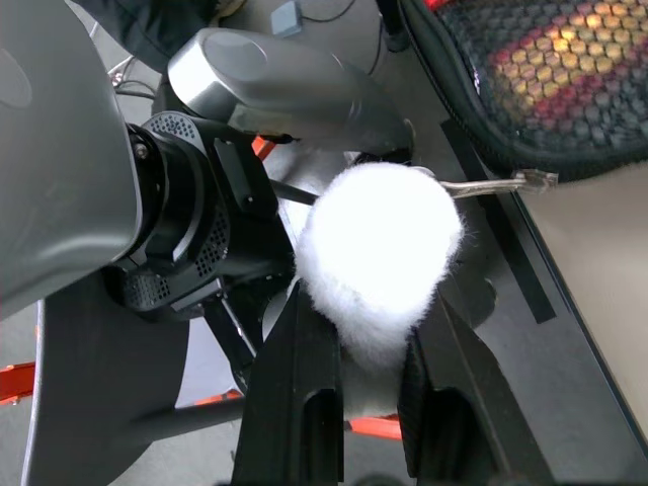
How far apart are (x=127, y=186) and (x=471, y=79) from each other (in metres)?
0.128

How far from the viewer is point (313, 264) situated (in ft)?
0.228

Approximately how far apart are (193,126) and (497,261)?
2.504 feet

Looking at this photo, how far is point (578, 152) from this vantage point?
0.123 m

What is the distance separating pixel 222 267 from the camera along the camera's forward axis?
0.682 ft

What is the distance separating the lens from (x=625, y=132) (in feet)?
0.396

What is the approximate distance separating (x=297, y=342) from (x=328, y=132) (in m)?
0.379

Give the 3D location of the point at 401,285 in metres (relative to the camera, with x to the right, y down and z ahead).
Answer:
(0.013, 0.007, 0.066)

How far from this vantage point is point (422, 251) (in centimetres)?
6.8

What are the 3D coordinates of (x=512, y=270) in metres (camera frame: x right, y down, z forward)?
(0.399, 0.056, 0.822)

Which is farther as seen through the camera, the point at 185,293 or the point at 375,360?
the point at 185,293

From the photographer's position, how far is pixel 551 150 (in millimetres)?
126

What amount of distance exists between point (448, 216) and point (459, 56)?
0.314 feet

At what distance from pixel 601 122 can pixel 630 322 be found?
0.067 m

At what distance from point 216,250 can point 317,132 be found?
24.0 centimetres

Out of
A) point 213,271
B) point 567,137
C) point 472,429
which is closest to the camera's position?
point 472,429

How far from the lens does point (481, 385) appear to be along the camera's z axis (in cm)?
6.2

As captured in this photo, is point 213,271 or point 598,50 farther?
point 213,271

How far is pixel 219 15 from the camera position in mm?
970

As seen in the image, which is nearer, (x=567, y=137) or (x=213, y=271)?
(x=567, y=137)

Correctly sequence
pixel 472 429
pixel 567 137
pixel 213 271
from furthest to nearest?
pixel 213 271 > pixel 567 137 > pixel 472 429

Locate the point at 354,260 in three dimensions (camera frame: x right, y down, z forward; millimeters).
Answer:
(6, 3, 66)

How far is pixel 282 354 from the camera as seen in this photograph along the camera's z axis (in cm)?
6.6
